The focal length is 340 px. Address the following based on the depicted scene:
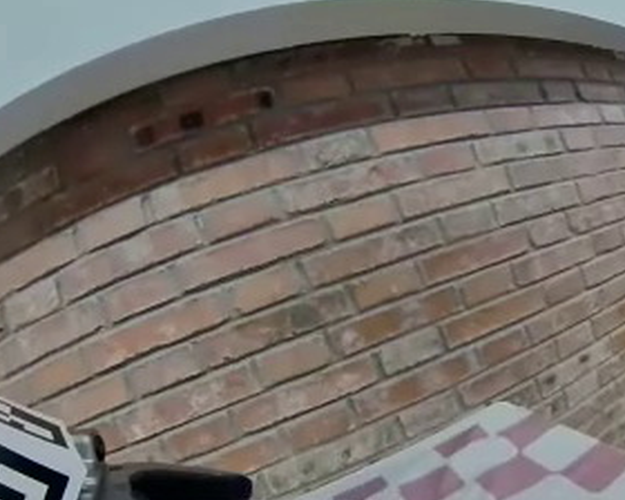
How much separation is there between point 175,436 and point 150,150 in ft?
1.444

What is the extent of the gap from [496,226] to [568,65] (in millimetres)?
496

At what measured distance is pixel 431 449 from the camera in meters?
0.435

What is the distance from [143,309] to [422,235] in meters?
0.451

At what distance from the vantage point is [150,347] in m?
0.478

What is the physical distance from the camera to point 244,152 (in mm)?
539

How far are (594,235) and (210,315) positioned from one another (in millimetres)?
776

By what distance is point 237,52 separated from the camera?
1.637 feet

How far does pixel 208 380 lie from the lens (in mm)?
477

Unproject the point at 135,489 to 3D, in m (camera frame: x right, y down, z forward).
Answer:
(-0.125, 0.149, 0.177)

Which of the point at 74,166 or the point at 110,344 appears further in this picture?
the point at 74,166

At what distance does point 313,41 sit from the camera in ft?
1.723

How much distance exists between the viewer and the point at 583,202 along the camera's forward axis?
603mm

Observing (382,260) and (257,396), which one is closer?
(257,396)

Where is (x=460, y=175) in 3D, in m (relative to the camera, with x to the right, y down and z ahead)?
(0.255, -0.141, 0.573)

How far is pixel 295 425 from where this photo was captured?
477mm

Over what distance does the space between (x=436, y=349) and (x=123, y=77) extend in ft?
2.053

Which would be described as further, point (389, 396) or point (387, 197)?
point (387, 197)

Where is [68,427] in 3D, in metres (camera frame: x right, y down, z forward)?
(-0.405, 0.255, 0.442)

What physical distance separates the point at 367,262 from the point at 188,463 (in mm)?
427

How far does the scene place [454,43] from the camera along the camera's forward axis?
61.8 cm
